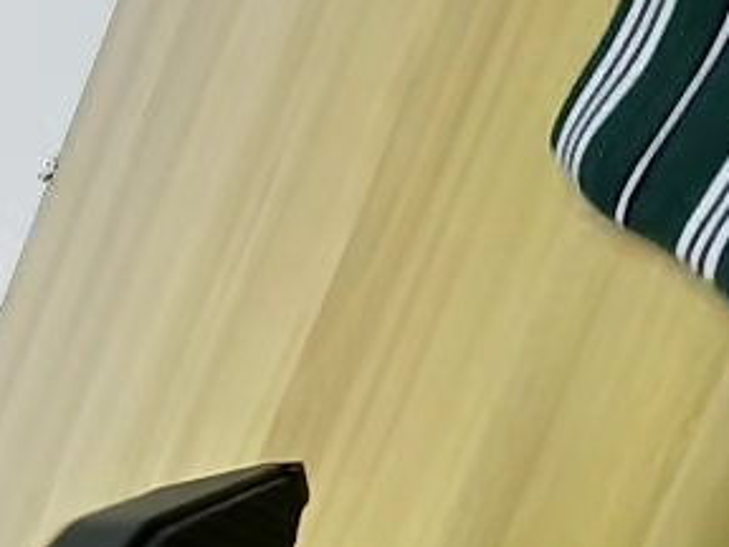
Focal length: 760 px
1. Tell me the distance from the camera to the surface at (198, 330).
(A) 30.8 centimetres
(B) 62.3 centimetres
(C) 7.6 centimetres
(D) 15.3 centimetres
(A) 30.8 centimetres
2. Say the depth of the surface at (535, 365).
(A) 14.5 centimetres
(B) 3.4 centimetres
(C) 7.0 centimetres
(A) 14.5 centimetres
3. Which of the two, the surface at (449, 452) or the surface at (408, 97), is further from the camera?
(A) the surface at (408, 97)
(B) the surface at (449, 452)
(A) the surface at (408, 97)
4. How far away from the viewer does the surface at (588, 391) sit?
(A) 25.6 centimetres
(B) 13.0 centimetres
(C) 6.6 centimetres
(B) 13.0 centimetres
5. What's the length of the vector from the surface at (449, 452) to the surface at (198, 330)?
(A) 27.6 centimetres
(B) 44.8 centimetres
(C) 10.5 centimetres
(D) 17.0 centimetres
(D) 17.0 centimetres
